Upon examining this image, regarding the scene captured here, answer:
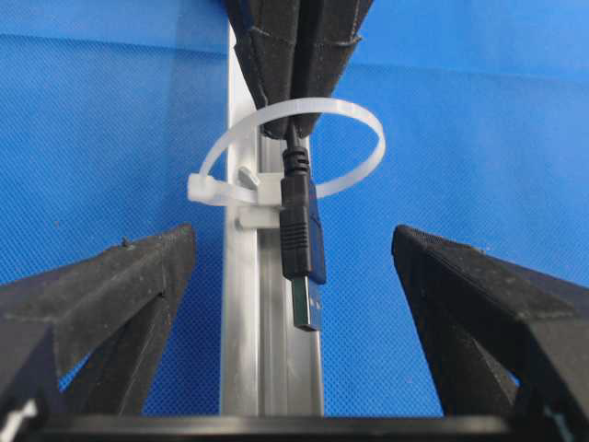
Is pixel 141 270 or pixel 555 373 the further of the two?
pixel 141 270

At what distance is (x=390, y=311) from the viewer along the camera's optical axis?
0.21 m

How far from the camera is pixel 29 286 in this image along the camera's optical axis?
94 millimetres

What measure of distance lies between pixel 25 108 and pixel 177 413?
5.23 inches

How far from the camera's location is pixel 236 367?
0.497ft

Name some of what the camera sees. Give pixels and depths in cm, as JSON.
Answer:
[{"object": "plug", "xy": [303, 249], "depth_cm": 14.4}]

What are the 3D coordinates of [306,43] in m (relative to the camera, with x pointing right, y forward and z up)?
(0.006, 0.149, 0.044)

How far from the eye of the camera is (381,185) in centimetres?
23.2

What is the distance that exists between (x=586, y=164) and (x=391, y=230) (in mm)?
97

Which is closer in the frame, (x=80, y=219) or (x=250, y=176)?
(x=250, y=176)

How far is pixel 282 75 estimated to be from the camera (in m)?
0.15

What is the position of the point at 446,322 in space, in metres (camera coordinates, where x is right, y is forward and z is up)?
(0.036, 0.128, -0.023)

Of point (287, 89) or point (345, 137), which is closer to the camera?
point (287, 89)

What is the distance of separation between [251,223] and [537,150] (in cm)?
14.5

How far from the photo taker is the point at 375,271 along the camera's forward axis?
8.45 inches

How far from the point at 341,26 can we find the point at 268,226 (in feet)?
0.20

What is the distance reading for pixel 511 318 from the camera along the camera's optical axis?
0.09 meters

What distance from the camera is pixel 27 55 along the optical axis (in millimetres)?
242
